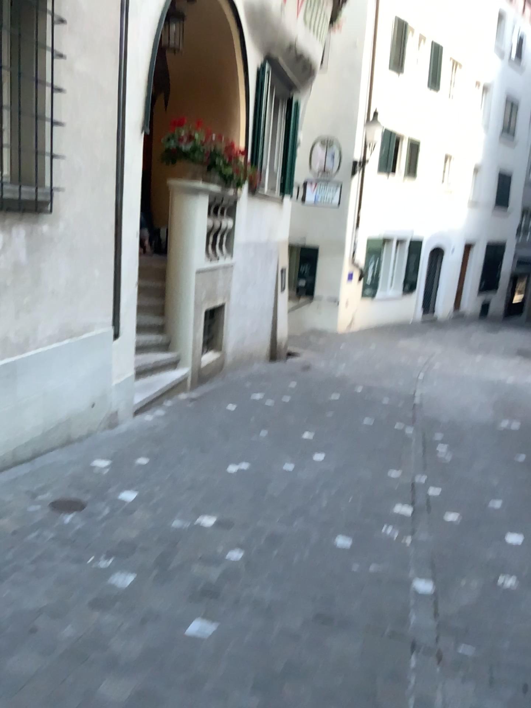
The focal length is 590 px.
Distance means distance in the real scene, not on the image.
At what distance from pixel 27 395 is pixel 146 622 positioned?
6.12ft

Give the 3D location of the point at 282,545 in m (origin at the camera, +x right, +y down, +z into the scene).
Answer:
(0.09, 0.99, 2.95)

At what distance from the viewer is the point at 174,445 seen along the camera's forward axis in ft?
14.4

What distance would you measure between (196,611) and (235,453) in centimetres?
213

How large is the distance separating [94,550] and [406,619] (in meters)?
1.37

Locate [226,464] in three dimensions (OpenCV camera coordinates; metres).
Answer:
(-0.26, 0.82, 4.10)

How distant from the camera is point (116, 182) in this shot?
4.36 m

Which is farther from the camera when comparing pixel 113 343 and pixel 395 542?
pixel 113 343

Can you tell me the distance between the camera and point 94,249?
13.7ft

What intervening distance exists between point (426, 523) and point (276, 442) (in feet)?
5.23

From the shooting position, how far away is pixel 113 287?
4.52 meters

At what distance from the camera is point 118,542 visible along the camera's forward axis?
107 inches

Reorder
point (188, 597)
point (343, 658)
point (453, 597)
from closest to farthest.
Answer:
point (343, 658) → point (188, 597) → point (453, 597)

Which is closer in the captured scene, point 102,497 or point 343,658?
point 343,658

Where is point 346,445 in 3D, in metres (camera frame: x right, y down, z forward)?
(0.68, 0.83, 4.97)

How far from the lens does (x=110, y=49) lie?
3980mm

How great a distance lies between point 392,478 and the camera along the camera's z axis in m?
4.27

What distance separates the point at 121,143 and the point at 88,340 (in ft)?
4.83

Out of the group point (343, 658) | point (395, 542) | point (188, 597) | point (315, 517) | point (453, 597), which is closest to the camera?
point (343, 658)

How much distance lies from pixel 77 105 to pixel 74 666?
10.6 feet

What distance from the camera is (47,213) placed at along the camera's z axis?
11.7ft

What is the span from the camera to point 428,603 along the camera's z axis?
101 inches
